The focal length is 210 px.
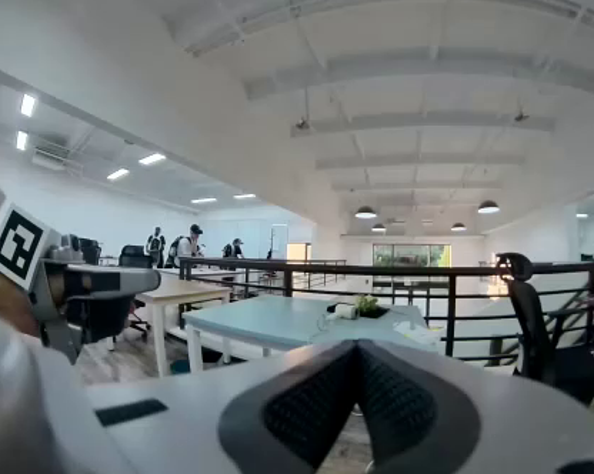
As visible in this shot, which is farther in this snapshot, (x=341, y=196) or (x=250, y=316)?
(x=341, y=196)

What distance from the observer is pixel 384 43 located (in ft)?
6.43

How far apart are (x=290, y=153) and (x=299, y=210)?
4.867 feet

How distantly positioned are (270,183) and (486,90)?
14.303 ft

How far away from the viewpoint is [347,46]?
2155mm

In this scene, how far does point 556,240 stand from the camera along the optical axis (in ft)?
7.89

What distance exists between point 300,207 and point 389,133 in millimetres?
2868

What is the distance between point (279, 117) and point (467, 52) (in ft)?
11.48

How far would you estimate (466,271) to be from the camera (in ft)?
4.30

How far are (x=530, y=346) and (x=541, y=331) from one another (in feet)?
0.66

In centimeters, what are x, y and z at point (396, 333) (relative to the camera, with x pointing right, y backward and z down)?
(41.0, -82.3, 43.0)

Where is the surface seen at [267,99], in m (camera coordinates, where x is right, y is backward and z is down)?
(-0.613, -3.436, -2.348)

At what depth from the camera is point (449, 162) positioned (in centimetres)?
424.8

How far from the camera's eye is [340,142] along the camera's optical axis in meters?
4.73

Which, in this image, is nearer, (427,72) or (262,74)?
(427,72)

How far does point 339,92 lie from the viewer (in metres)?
3.15

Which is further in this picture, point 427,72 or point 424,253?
point 424,253

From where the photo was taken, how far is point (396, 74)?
2.21 m

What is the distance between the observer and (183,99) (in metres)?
2.48

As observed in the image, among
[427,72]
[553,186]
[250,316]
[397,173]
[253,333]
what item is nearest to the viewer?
[253,333]

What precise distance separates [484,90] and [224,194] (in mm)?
6730

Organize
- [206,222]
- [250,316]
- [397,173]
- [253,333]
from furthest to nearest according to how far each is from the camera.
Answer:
[206,222]
[397,173]
[250,316]
[253,333]

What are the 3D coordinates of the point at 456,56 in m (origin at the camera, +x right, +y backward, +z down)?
(1.891, -1.754, -2.418)
